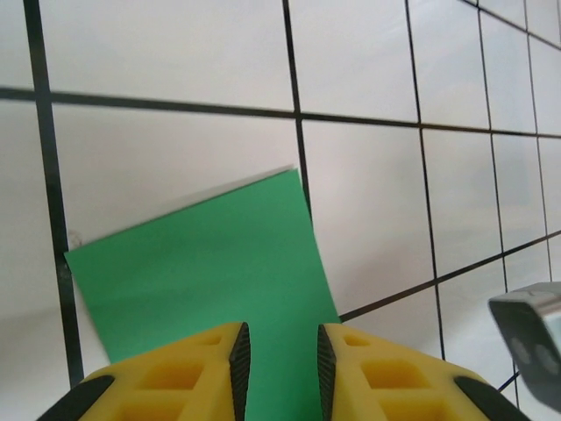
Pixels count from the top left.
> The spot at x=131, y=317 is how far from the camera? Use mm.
116 mm.
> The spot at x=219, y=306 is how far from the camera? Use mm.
135 mm.
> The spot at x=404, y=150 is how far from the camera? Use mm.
208 mm.
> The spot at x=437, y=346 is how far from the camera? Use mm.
219 mm.
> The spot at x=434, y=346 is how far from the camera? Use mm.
217 mm.
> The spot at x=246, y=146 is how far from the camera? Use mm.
145 mm.
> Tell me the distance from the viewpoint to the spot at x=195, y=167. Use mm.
132 mm.
